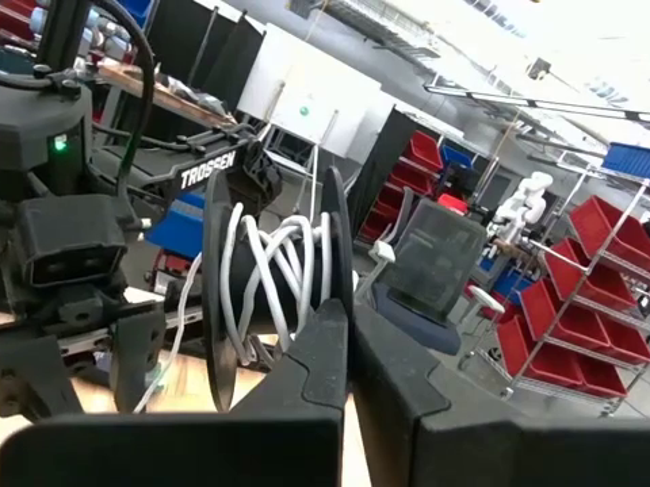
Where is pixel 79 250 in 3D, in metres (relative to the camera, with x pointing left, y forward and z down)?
(0.130, 0.225, 0.004)

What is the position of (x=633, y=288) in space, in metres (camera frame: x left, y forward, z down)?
(-2.252, 3.282, 0.333)

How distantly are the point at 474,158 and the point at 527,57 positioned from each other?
3.929 feet

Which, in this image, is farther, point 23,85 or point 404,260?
point 404,260

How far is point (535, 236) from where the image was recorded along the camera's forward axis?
3.52m

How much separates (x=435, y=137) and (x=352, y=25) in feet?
5.44

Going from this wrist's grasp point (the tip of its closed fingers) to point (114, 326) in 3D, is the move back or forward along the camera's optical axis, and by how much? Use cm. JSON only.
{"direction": "forward", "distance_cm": 14.4}

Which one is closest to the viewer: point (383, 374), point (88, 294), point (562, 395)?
point (383, 374)

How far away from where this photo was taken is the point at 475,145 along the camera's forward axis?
5576 millimetres

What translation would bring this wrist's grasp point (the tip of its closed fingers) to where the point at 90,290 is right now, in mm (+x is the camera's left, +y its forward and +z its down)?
(144, 141, 8)

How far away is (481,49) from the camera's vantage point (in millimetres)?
4958

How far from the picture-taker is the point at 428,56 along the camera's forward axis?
5352 millimetres

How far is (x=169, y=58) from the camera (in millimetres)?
3897

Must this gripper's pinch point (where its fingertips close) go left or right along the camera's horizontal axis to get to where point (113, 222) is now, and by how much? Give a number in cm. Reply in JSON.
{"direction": "left", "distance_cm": 12.4}

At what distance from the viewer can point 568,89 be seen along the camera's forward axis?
5.01 meters

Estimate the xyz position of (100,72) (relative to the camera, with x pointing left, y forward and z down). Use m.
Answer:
(1.127, 2.151, -0.860)

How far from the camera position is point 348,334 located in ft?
0.29

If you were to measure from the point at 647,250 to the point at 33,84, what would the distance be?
11.704 ft

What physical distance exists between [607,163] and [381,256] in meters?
1.89

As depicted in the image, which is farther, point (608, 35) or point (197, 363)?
point (608, 35)

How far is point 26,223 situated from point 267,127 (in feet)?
15.47

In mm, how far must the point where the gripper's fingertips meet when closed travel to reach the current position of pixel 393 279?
2484

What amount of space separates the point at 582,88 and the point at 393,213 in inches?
97.70

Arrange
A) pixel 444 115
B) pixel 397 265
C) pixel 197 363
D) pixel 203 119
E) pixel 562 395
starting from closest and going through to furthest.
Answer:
pixel 197 363 → pixel 203 119 → pixel 397 265 → pixel 562 395 → pixel 444 115

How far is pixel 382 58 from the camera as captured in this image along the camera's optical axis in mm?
5376

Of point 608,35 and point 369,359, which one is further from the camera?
point 608,35

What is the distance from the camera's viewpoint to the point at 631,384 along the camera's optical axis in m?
3.58
